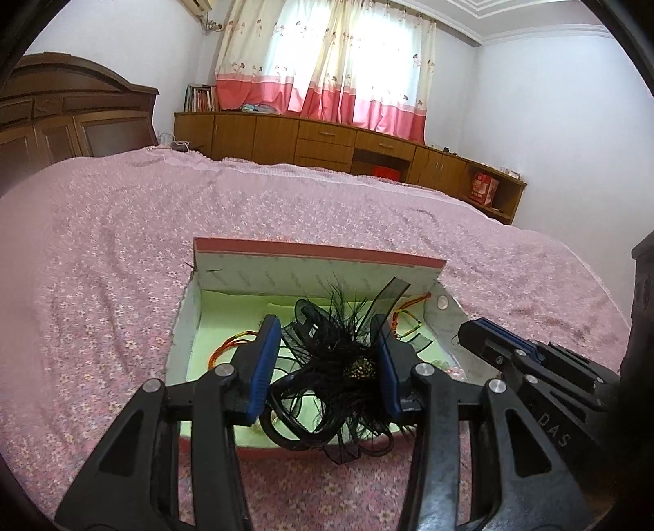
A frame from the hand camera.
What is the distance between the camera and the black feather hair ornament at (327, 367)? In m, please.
0.10m
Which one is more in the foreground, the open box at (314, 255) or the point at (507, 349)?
the point at (507, 349)
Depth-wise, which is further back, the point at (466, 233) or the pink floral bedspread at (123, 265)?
the point at (466, 233)
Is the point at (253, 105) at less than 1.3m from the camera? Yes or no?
no
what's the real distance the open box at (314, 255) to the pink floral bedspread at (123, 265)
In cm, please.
27cm
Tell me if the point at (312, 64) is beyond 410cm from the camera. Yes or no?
no
